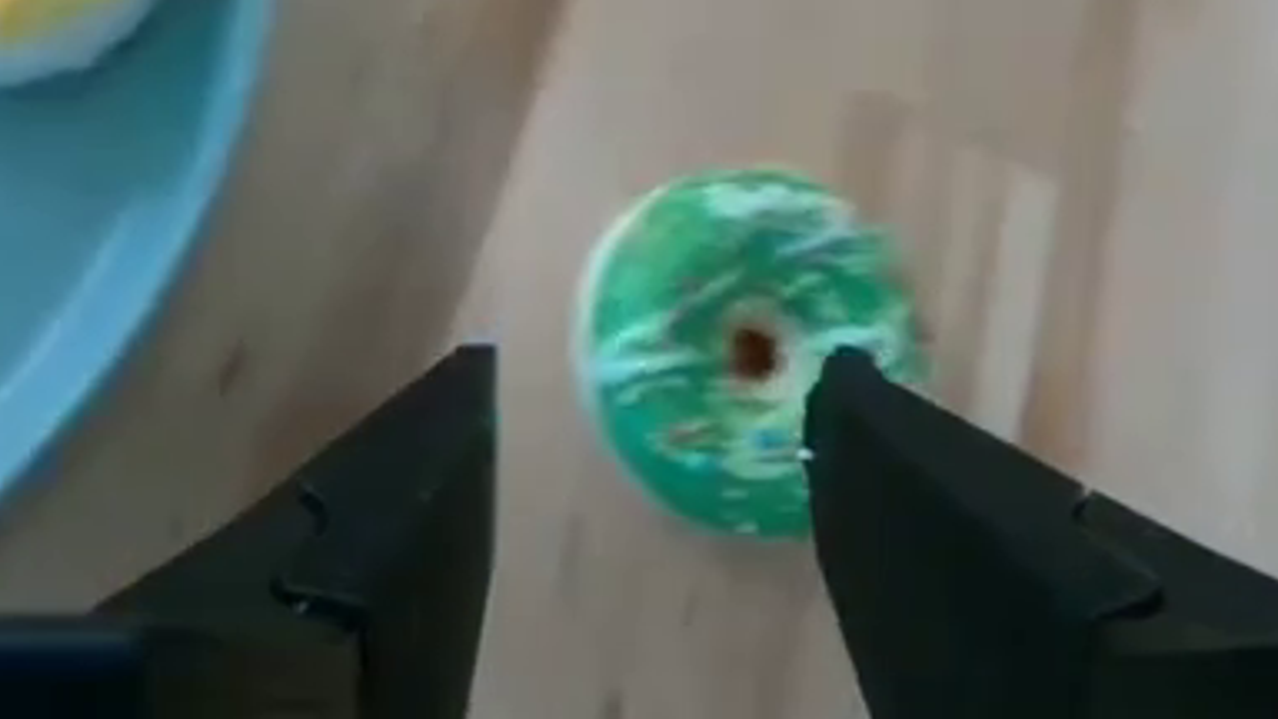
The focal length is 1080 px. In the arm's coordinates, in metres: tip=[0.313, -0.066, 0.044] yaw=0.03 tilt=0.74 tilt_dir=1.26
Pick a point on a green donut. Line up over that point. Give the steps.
Green donut: at (747, 344)
Where the gripper would land: (597, 439)
Gap right in the image ~ 0.019 m
Gap up in the image ~ 0.012 m
Image right, in the arm's axes = (cos(yaw), sin(yaw)) = (cos(0.03), sin(0.03)) = (1.000, 0.030)
Image up, in the arm's axes = (-sin(yaw), cos(yaw)) = (-0.030, 1.000)
Move = gap right * image right + gap up * image up = 0.019 * (1.000, 0.030) + 0.012 * (-0.030, 1.000) = (0.019, 0.013) m
New position = tip + move = (0.313, -0.066) + (0.019, 0.013) = (0.332, -0.053) m
Distance to move = sqrt(0.019**2 + 0.013**2) = 0.023 m
Lined up already (within 0.02 m)? 0.023 >= 0.02, so no
